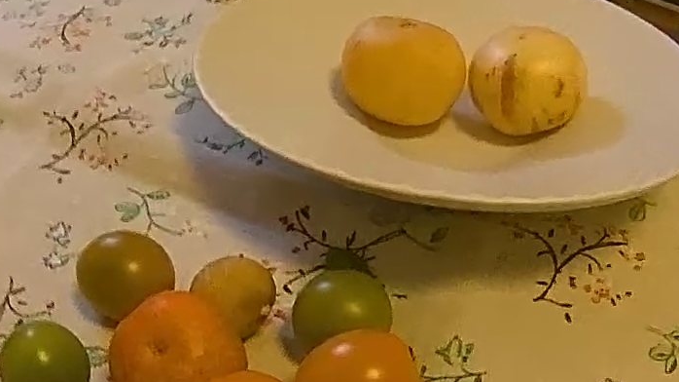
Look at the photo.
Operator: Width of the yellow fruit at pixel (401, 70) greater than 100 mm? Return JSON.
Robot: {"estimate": false}
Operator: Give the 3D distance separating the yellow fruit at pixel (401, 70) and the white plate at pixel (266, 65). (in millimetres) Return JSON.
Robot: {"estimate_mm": 57}
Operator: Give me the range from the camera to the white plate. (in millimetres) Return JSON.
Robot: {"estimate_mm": 294}
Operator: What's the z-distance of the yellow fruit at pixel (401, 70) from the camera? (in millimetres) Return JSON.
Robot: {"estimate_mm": 271}
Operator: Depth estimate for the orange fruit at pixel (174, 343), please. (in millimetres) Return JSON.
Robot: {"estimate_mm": 186}
